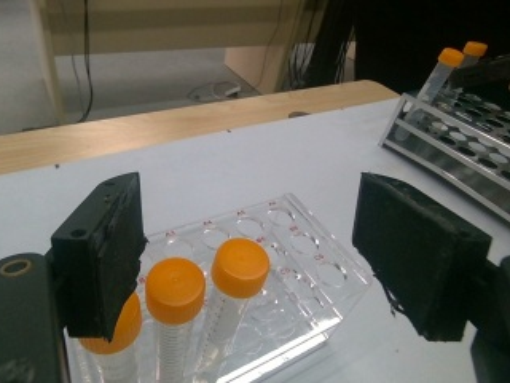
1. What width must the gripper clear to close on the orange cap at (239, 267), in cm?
1.8 centimeters
